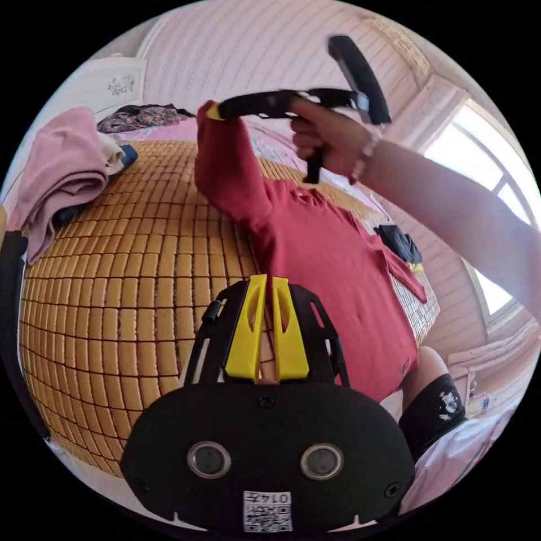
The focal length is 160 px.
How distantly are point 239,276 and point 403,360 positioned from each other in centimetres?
49.0

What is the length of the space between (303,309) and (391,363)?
39.2 cm

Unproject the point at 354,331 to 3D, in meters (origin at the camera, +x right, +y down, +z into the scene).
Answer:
(0.167, 0.115, 0.290)

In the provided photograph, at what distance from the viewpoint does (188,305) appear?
0.195 metres

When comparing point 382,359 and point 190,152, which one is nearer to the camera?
point 382,359

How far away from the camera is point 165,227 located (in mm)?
237

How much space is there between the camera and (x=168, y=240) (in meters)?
0.228

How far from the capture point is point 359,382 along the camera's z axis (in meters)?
0.233

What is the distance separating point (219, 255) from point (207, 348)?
207mm

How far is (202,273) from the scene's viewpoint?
22.4 cm

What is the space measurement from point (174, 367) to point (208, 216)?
0.269 metres

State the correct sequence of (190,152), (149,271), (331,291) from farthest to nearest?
(190,152) > (331,291) > (149,271)

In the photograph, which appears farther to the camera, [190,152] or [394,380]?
[190,152]

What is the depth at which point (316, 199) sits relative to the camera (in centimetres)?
53.0

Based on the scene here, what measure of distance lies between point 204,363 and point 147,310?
0.170 metres

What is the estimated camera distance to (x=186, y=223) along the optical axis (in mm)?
260

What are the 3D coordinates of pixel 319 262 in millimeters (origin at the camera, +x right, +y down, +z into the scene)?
(106, -30, 348)

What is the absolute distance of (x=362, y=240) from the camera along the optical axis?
52.0cm

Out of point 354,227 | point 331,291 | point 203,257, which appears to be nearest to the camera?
point 203,257

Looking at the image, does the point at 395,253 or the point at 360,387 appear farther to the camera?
the point at 395,253

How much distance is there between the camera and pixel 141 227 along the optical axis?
214 mm

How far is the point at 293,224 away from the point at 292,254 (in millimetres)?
105

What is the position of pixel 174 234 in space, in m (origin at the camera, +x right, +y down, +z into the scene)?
(-0.171, -0.072, 0.239)
